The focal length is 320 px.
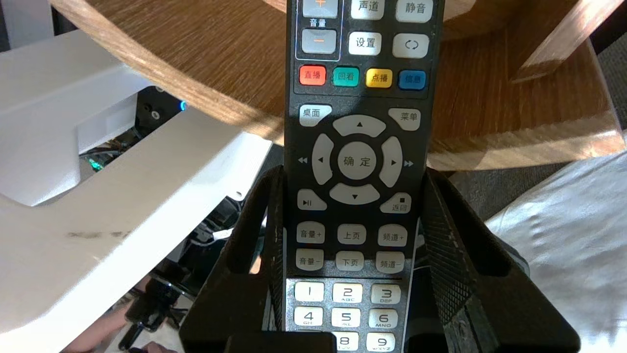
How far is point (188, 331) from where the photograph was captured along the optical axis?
5.9 centimetres

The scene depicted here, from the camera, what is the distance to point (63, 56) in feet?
0.759

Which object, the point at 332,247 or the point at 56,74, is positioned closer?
the point at 332,247

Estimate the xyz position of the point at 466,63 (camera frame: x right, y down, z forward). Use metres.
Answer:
(0.085, -0.064, 0.176)

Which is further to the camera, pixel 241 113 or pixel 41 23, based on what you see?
pixel 41 23

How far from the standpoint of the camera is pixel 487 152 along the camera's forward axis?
13.6 cm

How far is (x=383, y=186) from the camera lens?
0.103m

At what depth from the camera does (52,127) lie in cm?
22.1

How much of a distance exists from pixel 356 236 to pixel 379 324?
0.114ft

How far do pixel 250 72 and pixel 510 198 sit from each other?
1.602ft

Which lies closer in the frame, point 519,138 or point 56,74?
point 519,138

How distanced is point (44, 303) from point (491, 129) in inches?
8.32

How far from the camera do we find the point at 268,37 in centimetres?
21.1

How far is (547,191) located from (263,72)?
0.441 m

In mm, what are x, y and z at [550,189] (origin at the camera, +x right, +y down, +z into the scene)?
(327, 16, 435)

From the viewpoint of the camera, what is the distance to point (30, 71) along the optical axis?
0.211m

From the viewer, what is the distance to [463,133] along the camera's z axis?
0.460 ft

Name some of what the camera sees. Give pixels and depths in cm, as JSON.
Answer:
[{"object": "grey-keyed remote", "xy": [357, 98], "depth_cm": 9.8}]
